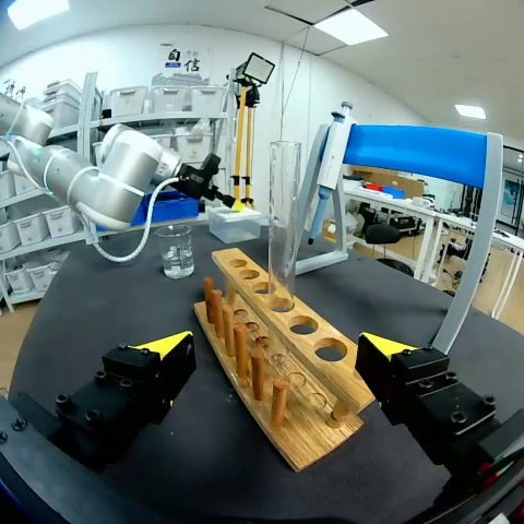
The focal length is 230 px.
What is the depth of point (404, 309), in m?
0.316
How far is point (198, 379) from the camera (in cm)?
19.8
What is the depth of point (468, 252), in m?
2.236
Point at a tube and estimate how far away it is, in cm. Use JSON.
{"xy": [284, 152], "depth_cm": 13.1}
